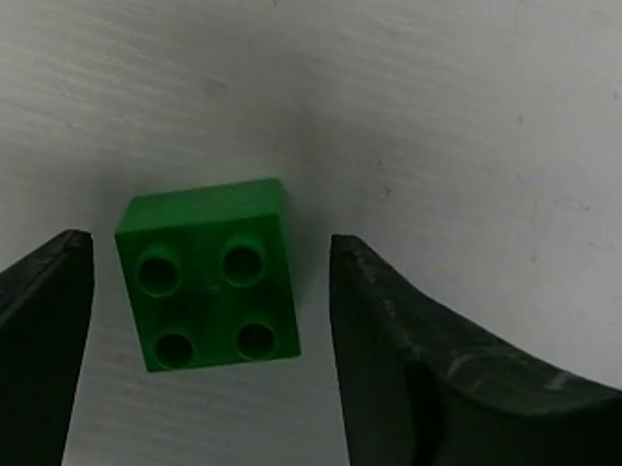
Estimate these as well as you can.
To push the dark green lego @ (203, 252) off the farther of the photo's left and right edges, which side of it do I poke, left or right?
Left.

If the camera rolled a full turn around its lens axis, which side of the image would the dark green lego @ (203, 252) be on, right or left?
Left.

